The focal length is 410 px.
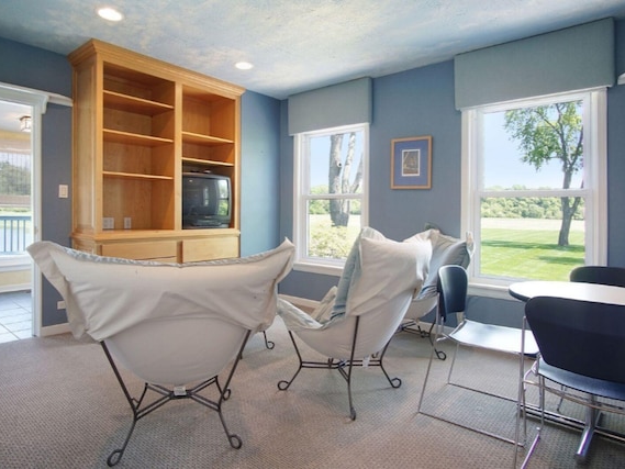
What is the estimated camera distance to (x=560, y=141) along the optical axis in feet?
10.6

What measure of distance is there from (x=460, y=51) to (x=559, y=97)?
2.88 feet

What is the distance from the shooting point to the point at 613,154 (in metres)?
2.93

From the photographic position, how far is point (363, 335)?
2189 mm

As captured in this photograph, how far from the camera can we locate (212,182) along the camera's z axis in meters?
4.34

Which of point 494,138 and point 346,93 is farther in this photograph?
point 346,93

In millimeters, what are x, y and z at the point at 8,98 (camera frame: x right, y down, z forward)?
(-2418, -1082, 3233)

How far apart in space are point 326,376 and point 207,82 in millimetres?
3160

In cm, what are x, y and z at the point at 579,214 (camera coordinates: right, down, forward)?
(206, -15, 316)

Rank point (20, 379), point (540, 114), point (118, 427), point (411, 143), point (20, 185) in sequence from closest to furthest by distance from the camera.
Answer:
point (118, 427)
point (20, 379)
point (540, 114)
point (411, 143)
point (20, 185)

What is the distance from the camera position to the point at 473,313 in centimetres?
353

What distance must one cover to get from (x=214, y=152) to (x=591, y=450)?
4.25 metres

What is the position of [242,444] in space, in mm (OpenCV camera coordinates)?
(-330, 986, 1915)

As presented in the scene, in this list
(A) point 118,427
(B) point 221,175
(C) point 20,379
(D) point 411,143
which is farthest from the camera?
(B) point 221,175

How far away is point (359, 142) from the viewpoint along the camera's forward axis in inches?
176

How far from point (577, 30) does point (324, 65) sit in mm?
2023

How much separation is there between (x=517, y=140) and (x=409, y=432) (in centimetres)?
260

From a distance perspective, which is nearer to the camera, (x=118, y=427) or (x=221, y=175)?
(x=118, y=427)

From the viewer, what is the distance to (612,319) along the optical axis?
1414mm

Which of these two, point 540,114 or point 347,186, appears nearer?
point 540,114

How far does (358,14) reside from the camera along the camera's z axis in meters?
2.85

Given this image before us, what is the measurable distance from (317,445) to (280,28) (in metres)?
2.82

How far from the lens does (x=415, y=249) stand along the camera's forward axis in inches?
86.4
